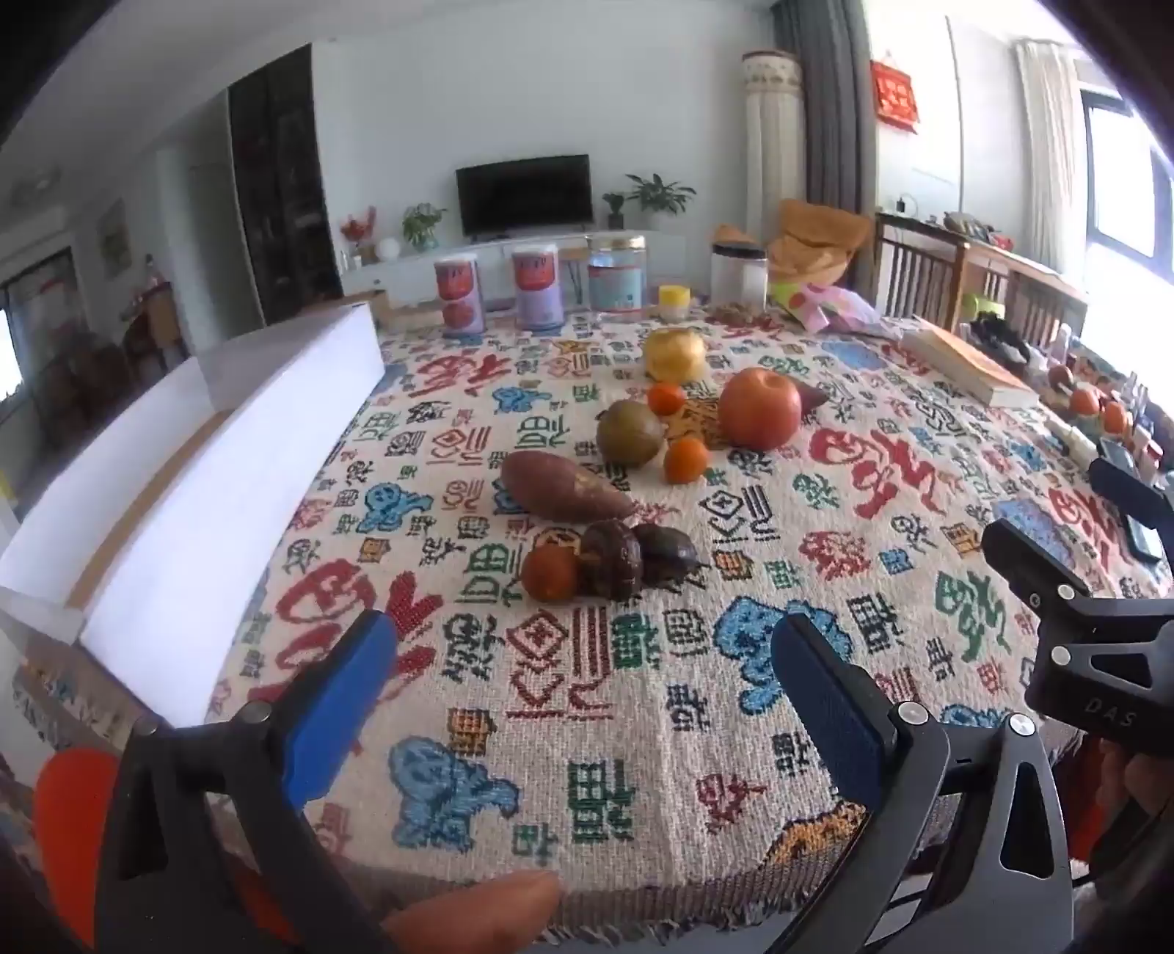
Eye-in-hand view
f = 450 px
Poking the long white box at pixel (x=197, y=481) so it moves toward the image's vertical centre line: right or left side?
Left
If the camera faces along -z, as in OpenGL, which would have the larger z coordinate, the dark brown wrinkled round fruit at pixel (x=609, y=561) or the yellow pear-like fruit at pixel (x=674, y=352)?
The dark brown wrinkled round fruit
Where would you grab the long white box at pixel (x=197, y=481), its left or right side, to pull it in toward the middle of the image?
Right
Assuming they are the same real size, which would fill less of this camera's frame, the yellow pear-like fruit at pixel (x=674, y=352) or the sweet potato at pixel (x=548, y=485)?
The yellow pear-like fruit
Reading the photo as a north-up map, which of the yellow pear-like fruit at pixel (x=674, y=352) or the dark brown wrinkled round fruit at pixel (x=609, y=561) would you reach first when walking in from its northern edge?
The yellow pear-like fruit
